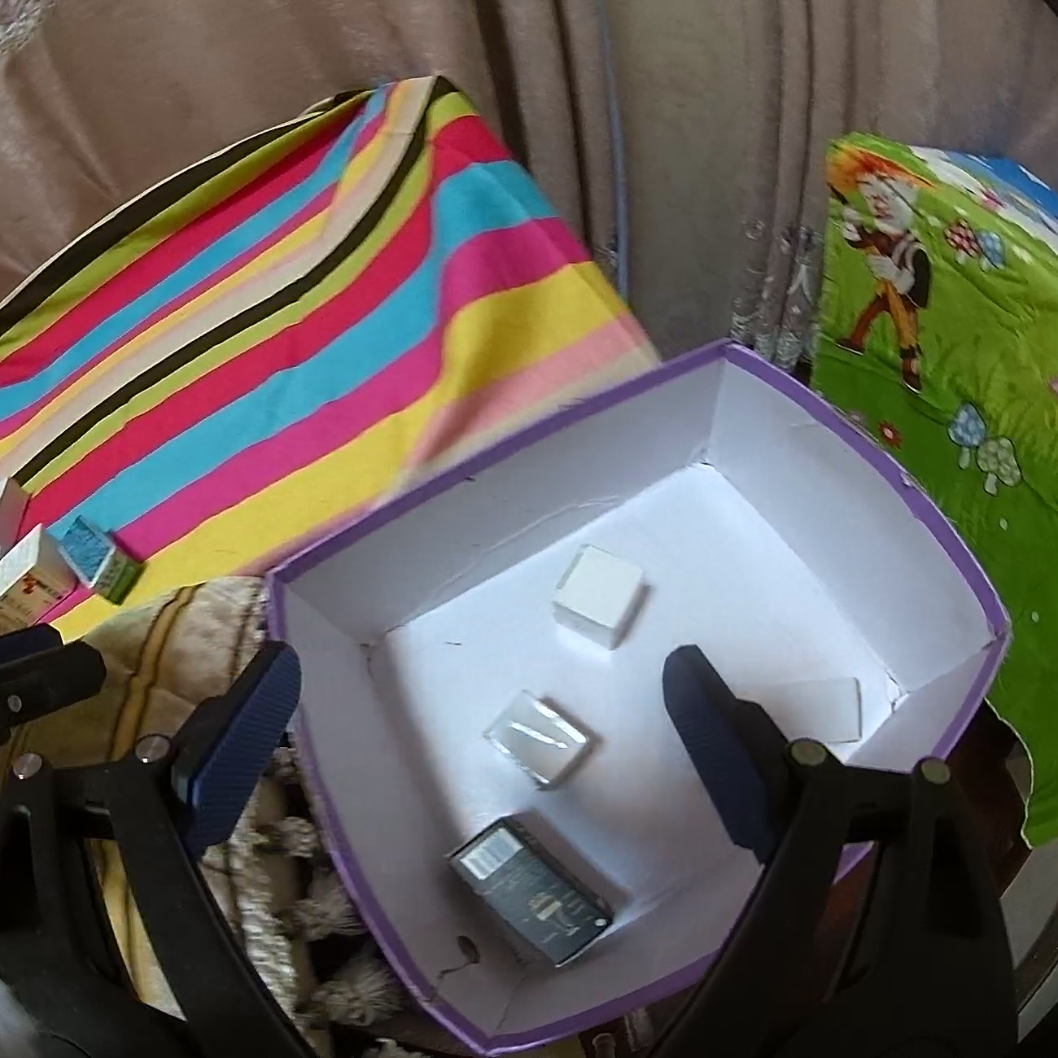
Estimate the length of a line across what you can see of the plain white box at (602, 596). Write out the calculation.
Actual size ≈ 4.6 cm
Edge pixels: (562, 576), (635, 613)
Size in pixels = sqrt((635 - 562)^2 + (613 - 576)^2) = 82 px
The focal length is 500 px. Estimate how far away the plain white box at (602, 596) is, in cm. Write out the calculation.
Depth = focal length * actual size / size in pixels = 500 * 4.6 / 82 = 28.0 cm
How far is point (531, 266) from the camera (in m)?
0.277
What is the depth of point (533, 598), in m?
0.319
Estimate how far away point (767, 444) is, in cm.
28.0
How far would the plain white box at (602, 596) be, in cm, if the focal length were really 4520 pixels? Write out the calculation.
Depth = focal length * actual size / size in pixels = 4520 * 4.6 / 82 = 253.6 cm
